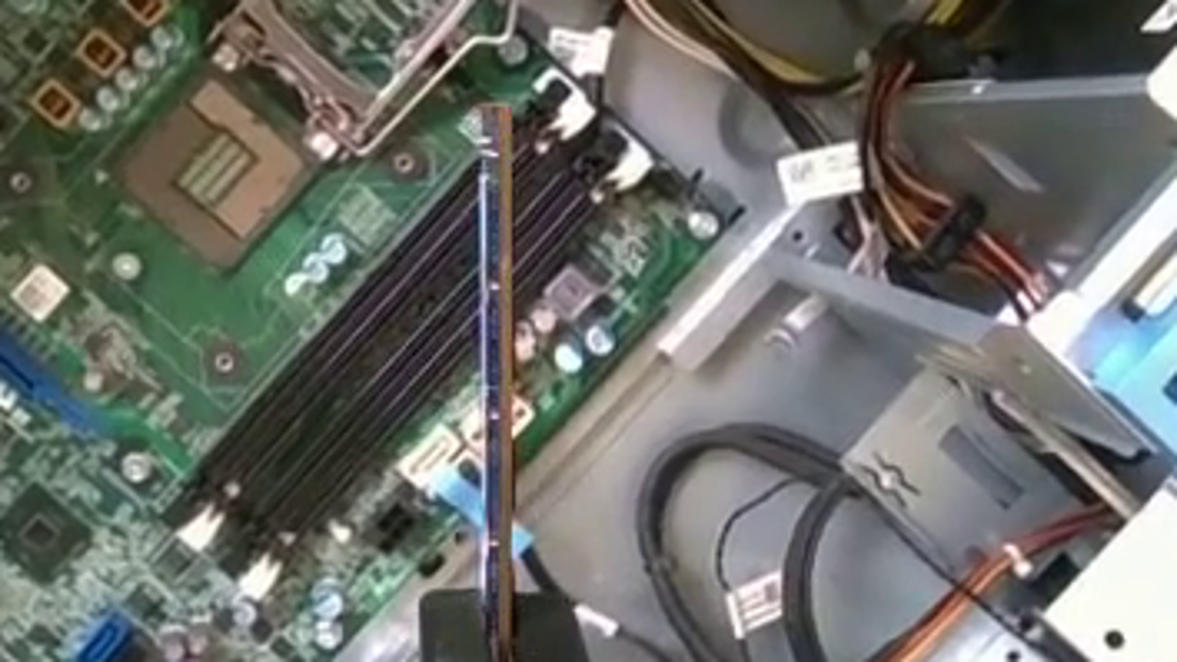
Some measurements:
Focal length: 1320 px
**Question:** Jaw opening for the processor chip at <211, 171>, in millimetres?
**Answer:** Looks like 41 millimetres.

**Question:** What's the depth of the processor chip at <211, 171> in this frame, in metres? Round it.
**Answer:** Close to 0.36 metres.

